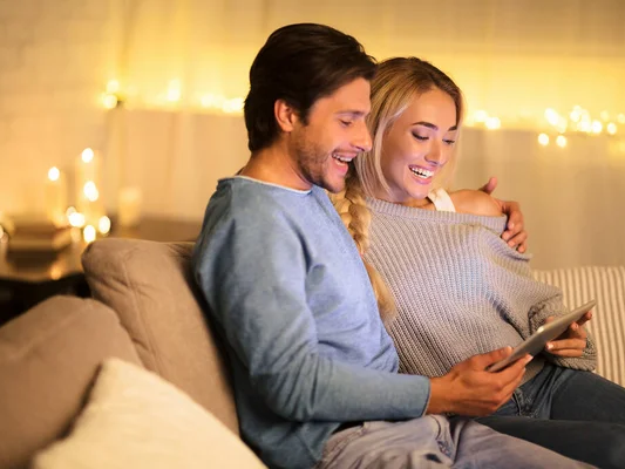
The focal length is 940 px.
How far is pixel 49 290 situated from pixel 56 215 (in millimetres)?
625

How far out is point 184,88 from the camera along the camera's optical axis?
4415 millimetres

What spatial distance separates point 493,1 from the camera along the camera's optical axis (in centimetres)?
410

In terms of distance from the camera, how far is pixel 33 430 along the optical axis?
1.20 m

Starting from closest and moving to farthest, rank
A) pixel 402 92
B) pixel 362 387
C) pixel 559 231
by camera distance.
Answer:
pixel 362 387
pixel 402 92
pixel 559 231

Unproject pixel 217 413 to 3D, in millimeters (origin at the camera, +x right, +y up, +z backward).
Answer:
(-165, -311, -1626)

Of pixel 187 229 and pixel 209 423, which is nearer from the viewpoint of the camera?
pixel 209 423

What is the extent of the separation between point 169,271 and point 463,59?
9.03 ft

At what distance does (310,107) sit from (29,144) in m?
2.46

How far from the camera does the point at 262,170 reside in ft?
5.57

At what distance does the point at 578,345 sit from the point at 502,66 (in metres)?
2.19

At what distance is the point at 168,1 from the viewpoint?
438cm

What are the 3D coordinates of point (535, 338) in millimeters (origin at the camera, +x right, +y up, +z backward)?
(409, -191, -1717)

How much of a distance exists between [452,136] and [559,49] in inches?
79.6

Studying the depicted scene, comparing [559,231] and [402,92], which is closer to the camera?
[402,92]

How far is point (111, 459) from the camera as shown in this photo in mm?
1137

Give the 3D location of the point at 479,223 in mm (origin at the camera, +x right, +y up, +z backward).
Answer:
(417, 28, -2339)

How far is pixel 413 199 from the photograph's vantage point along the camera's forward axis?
2.36 metres

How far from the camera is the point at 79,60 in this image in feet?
13.7

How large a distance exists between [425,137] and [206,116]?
7.80 feet

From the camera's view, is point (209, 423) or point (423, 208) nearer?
point (209, 423)

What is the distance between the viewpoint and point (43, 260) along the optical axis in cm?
323

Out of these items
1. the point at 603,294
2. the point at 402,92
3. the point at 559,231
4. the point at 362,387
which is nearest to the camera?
the point at 362,387
